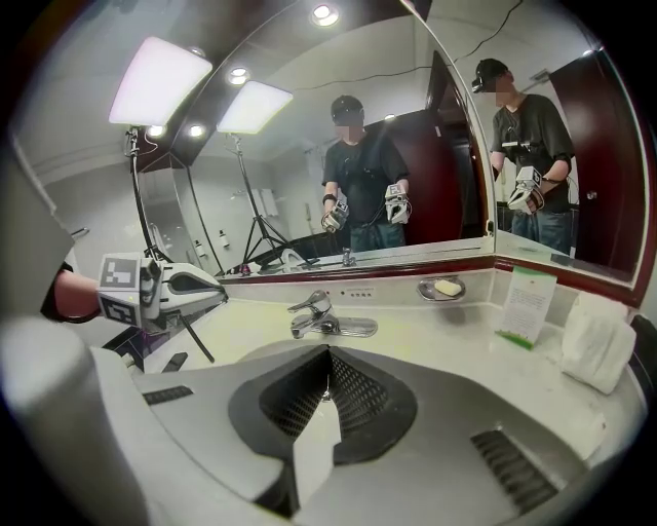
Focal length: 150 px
* **pixel <296, 225> vs the faucet nearer:** the faucet
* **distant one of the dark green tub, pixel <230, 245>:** not in view
